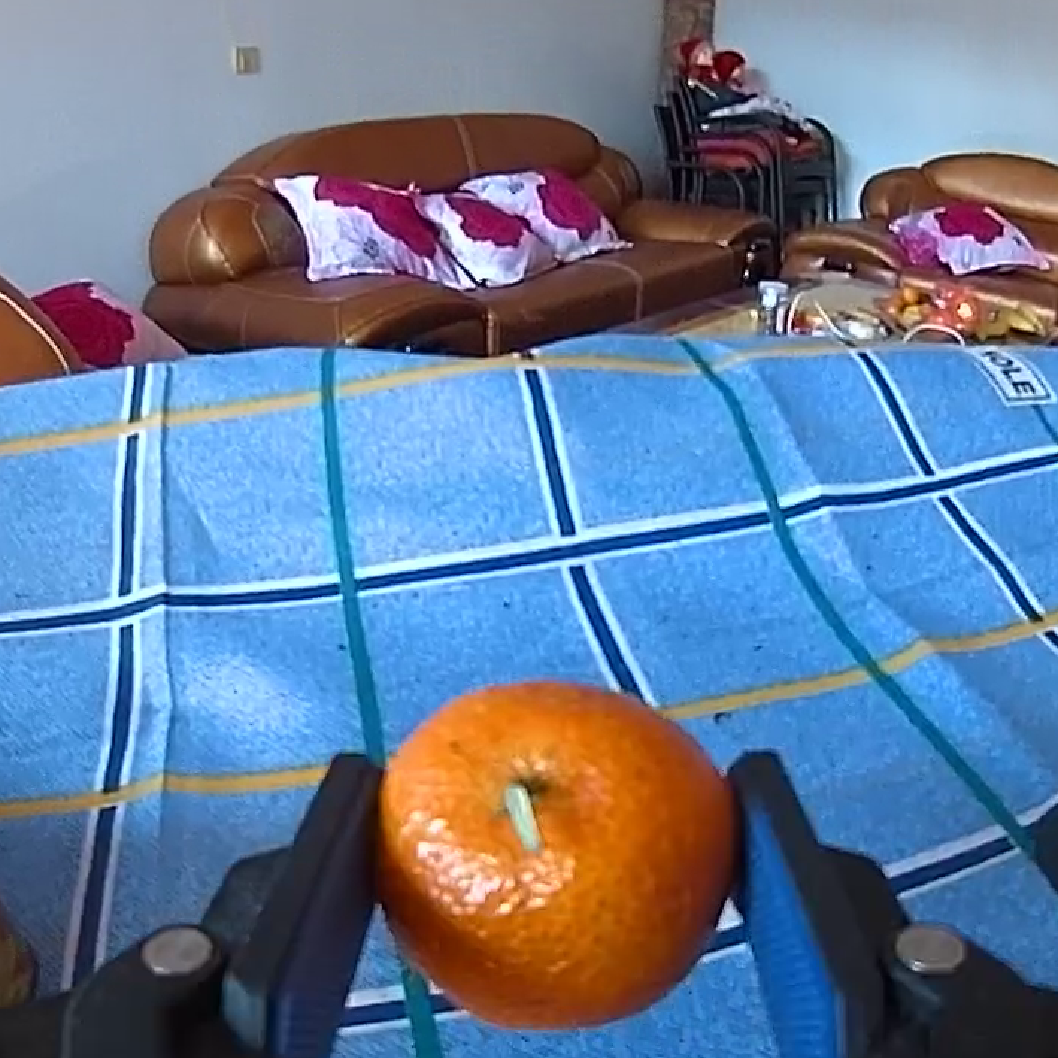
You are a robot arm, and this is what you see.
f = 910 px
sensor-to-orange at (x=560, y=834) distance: 9 cm.
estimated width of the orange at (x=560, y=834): 4 cm.
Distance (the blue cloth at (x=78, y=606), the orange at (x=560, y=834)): 25 cm.
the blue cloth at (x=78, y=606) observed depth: 28 cm.
